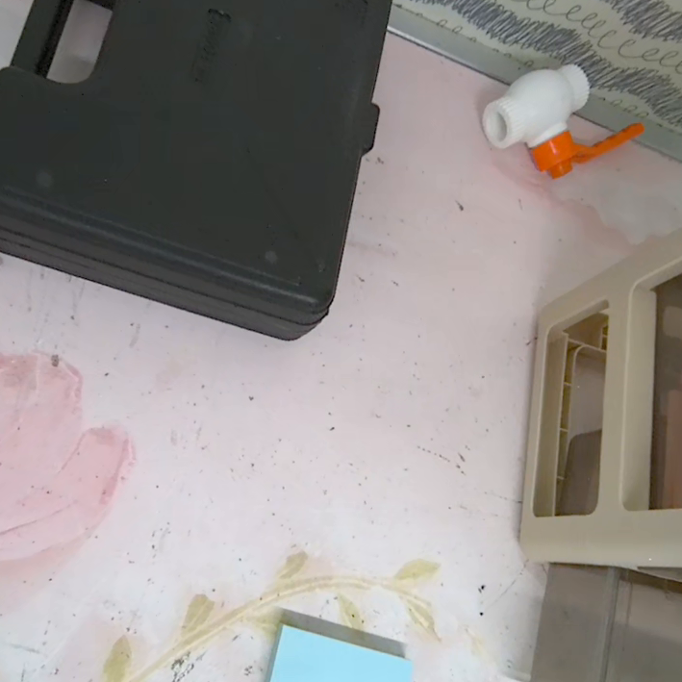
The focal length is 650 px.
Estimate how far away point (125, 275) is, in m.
0.33
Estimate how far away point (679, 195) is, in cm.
50.3
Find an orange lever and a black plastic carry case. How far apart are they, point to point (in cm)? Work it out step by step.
Orange lever: pixel (557, 156), depth: about 45.0 cm
Black plastic carry case: pixel (191, 85), depth: about 33.2 cm
Offset in the image plane: about 23.2 cm
Depth offset = 45.0 - 33.2 = 11.8 cm
Total distance = sqrt(offset in the image plane^2 + depth offset^2) = sqrt(23.2^2 + 11.8^2) = 26.0 cm
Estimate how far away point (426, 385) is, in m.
0.41
